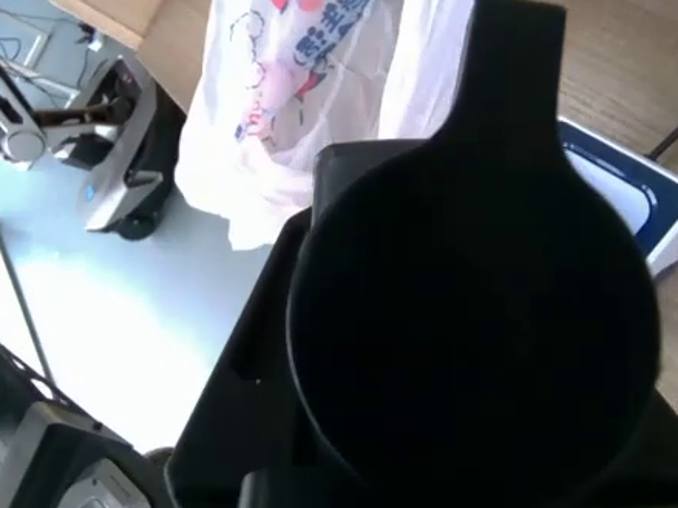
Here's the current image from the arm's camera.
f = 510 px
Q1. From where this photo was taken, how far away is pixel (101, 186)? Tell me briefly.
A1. The z-distance from the camera to pixel (101, 186) is 64.8 inches.

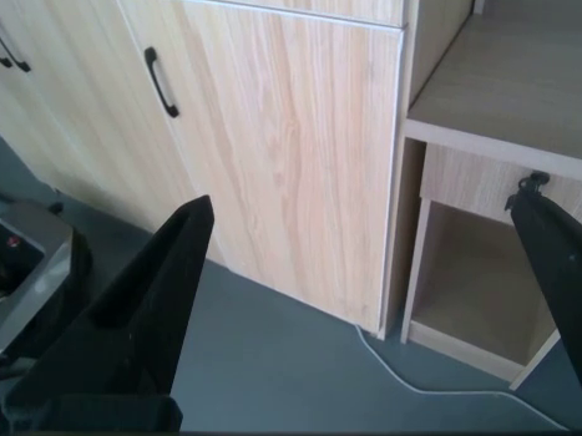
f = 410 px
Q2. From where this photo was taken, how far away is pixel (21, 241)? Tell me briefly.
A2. The z-distance from the camera to pixel (21, 241) is 42.2 inches.

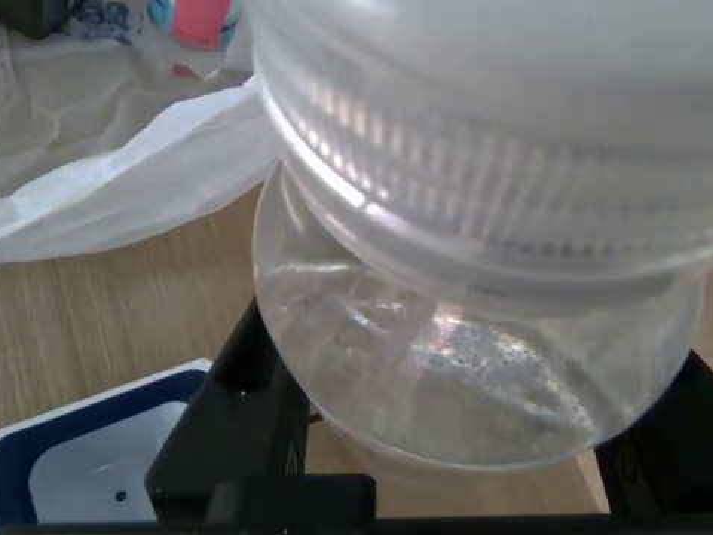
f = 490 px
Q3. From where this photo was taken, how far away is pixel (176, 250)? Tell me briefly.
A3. The z-distance from the camera to pixel (176, 250) is 13.0 inches.

